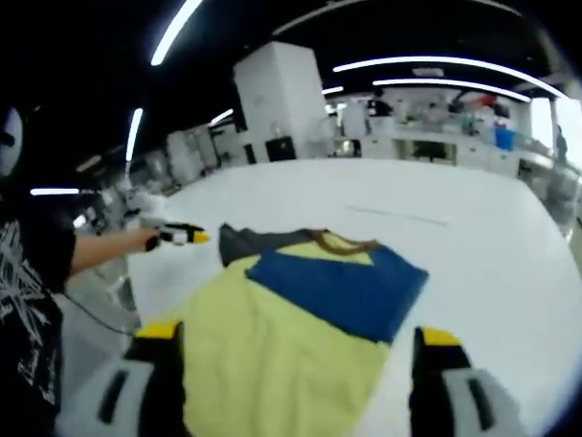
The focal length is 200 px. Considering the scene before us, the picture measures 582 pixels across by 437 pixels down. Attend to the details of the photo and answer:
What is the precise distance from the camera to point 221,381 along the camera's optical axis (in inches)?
7.25

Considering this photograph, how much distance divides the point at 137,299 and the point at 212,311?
0.27 m

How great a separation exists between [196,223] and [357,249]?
0.60m

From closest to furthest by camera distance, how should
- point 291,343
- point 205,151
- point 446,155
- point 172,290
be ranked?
point 291,343 < point 172,290 < point 446,155 < point 205,151

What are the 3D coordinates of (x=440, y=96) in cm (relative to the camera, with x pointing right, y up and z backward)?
(376.4, 321.2, -334.8)

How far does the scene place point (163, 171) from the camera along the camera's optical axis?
4.50 meters

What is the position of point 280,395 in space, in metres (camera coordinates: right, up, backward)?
(-0.012, -0.195, -0.160)

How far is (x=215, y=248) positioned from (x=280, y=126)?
8.888ft

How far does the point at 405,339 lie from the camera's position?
0.599 feet

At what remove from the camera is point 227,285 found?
1.155 ft

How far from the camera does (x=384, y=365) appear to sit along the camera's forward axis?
16.2 centimetres

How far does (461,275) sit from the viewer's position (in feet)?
0.75

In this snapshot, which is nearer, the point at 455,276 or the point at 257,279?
the point at 455,276

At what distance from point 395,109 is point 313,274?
16.910 feet

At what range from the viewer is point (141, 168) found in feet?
13.23

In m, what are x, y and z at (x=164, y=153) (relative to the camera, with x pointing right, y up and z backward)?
(-3.385, 1.782, -4.427)

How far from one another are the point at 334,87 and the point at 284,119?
3243 millimetres

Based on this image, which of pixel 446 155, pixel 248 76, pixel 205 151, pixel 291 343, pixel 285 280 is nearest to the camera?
pixel 291 343

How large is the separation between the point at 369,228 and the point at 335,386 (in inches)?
13.47

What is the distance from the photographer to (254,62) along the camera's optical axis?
8.266 ft

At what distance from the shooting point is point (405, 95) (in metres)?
3.91

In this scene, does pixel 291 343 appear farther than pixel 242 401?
Yes

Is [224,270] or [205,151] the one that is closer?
[224,270]
